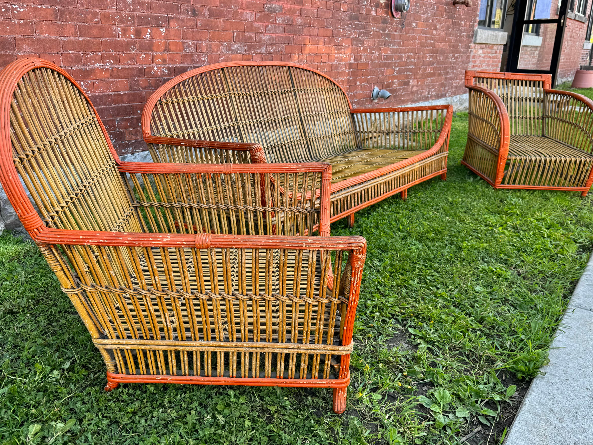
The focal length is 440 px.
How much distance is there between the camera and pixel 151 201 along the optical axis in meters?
1.92

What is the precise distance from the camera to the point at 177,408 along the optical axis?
4.98 ft

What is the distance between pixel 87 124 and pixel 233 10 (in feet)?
7.10

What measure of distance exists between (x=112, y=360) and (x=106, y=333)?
130mm

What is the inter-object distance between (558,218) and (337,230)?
63.9 inches

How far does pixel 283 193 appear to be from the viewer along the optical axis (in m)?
1.97

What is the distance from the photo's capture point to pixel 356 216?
3159 mm

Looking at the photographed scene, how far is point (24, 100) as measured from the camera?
4.44 ft

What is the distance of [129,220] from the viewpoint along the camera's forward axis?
1848 millimetres

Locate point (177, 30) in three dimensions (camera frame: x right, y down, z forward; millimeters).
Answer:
(-839, -1355, 3106)

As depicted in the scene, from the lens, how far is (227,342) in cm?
141

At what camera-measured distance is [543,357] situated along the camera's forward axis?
5.74ft

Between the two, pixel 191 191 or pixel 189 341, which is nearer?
pixel 189 341

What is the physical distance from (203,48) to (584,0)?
13.3 meters

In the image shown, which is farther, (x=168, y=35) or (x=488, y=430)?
(x=168, y=35)

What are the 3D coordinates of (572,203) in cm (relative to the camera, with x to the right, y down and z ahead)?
(216, -15, 347)

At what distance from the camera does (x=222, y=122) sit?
266cm

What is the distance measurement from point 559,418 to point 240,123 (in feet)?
7.09

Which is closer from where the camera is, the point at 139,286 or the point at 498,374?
the point at 139,286

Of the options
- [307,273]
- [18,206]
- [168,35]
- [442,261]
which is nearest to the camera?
[18,206]

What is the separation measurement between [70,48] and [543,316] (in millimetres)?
2916

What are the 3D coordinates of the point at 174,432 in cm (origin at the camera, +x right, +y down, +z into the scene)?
(-40, 68, 143)

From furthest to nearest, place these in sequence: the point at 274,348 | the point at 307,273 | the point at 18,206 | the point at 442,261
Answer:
the point at 442,261, the point at 307,273, the point at 274,348, the point at 18,206
